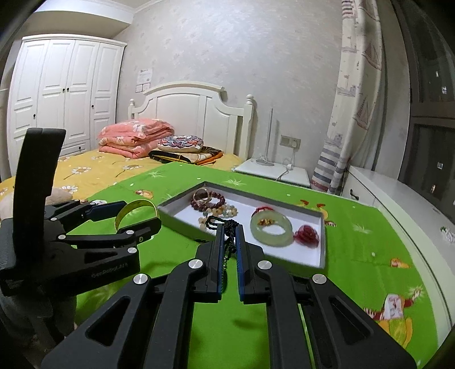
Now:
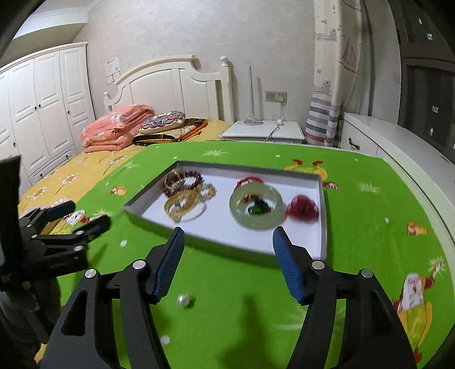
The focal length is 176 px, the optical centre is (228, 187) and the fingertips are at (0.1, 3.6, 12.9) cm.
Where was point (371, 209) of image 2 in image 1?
[362, 244]
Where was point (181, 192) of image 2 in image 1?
[207, 207]
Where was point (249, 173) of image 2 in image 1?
[265, 203]
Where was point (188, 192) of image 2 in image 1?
[215, 208]
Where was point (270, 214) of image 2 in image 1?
[280, 236]
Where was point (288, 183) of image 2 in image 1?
[297, 215]
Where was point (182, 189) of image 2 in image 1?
[208, 205]
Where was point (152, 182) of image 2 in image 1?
[183, 193]
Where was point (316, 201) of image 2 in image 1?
[318, 232]
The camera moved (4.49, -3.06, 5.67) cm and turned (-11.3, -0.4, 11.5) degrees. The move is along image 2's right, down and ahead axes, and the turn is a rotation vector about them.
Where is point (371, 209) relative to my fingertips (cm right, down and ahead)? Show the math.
In image 1: (362, 244)
Lens distortion: too large to triangulate
Depth by eye ≈ 22.6 cm
Right of the camera ≈ 24.5 cm
Down from the camera ≈ 3.8 cm
From the fingertips = (right, down, depth) - fingertips = (24.5, 3.8, 22.6) - (0.1, 3.6, 12.9) = (24.4, 0.2, 9.7) cm
Between the fingers? no
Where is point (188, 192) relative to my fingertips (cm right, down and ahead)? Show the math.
In image 1: (215, 208)
Lens distortion: small
Corrected for the turn = (215, 208) rotated by (11.3, 0.4, -11.5) degrees = (217, 175)
Parallax in x = 217 - 188 = 29 px
Pixels from centre = 217 - 228 = -11 px
Depth = (focal length · move right - pixels from centre · move ahead) / parallax = (176 · 4.49 - (-11) · 5.67) / 29 = (790.24 - (-62.37)) / 29 = 852.61 / 29 = 29.4 cm
Right of the camera ≈ -6.9 cm
Down from the camera ≈ 0.8 cm
From the fingertips = (right, down, depth) - fingertips = (-6.9, 0.8, 29.4) - (0.1, 3.6, 12.9) = (-7.0, -2.8, 16.5) cm
Between the fingers? no
